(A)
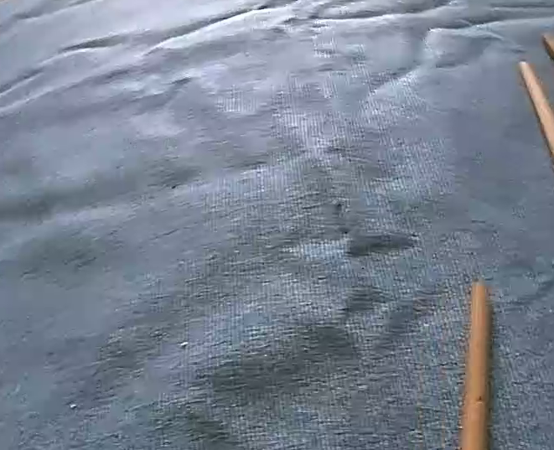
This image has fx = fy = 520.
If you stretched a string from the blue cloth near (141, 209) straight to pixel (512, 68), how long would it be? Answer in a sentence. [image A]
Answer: The vector from the blue cloth near (141, 209) to pixel (512, 68) has a length of 16.7 cm.
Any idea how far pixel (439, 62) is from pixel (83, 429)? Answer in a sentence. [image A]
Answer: Going straight from pixel (439, 62) to pixel (83, 429) covers 20.0 cm.
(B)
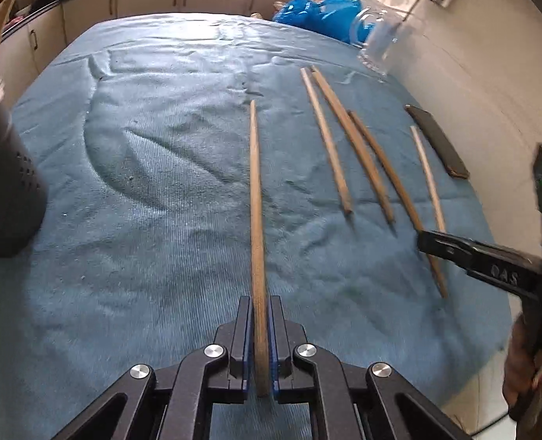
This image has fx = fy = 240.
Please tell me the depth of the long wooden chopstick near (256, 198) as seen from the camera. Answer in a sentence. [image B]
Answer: The estimated depth of the long wooden chopstick near (256, 198) from the camera is 16.3 cm.
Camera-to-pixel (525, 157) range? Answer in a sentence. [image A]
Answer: The z-distance from the camera to pixel (525, 157) is 17.4 cm.
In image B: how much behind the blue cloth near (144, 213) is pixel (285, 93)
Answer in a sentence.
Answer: The depth gap between the blue cloth near (144, 213) and the farther pixel (285, 93) is 11.3 cm.
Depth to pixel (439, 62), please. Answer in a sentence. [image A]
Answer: The distance between the lens and pixel (439, 62) is 21.6 cm.
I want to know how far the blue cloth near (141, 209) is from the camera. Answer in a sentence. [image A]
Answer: The estimated depth of the blue cloth near (141, 209) from the camera is 18.7 cm.
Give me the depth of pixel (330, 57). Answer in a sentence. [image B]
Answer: Seen from the camera, pixel (330, 57) lies at a depth of 37.0 cm.
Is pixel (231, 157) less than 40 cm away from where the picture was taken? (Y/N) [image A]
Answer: Y
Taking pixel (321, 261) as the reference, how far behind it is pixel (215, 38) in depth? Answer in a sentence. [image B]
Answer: The offset in depth of pixel (215, 38) relative to pixel (321, 261) is 13.9 cm.
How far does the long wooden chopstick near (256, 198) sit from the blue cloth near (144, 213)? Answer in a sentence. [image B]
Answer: The actual distance between the blue cloth near (144, 213) and the long wooden chopstick near (256, 198) is close to 7.5 cm.
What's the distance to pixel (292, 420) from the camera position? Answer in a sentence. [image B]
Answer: The distance from the camera to pixel (292, 420) is 10.0 cm.
